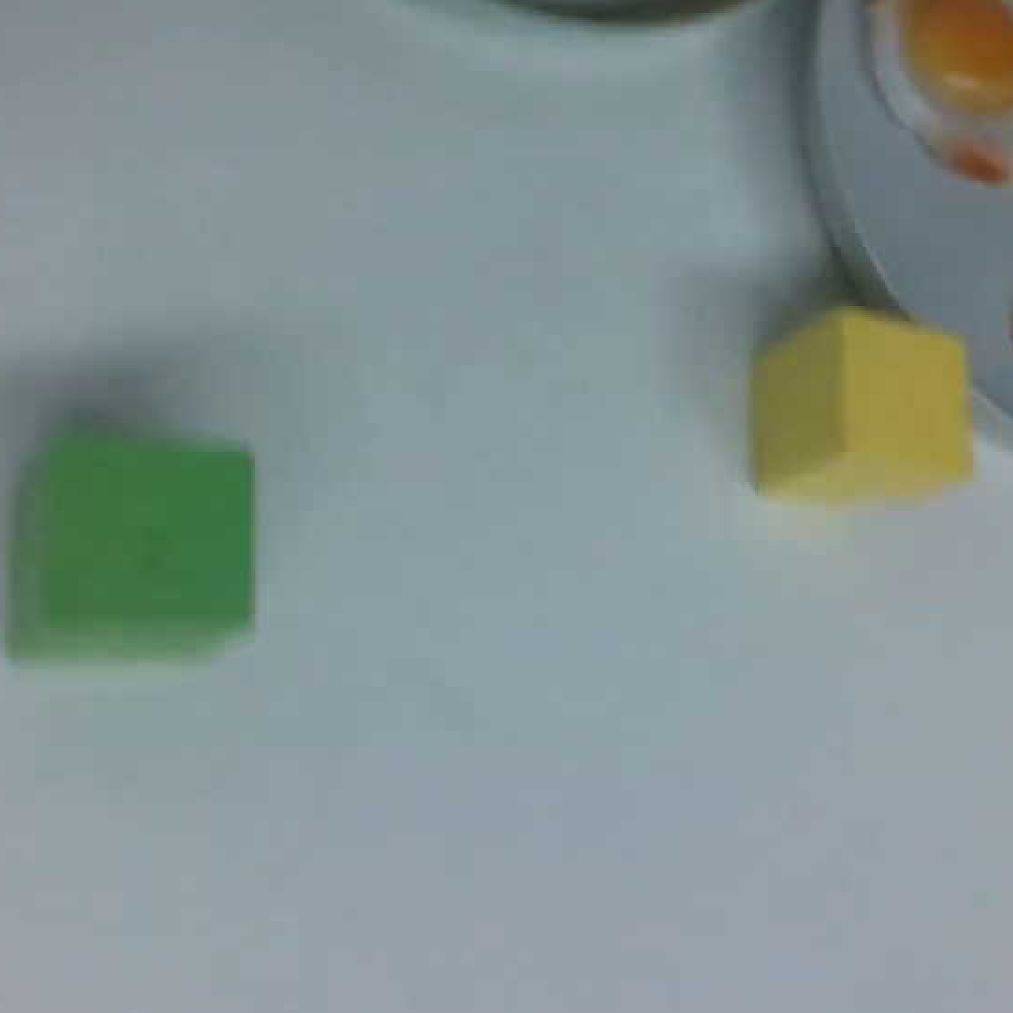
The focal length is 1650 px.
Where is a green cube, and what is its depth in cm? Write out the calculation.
Position in the image: (138, 506)
Opposite edges: (17, 547), (251, 547)
Span in the image = 251 - 17 = 234 px
Physical span ≈ 3.8 cm
Depth = focal length · physical span / span in the image = 1650 · 3.8 / 234 = 26.8 cm
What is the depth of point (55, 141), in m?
0.32
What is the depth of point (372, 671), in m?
0.32
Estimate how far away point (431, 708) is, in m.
0.33
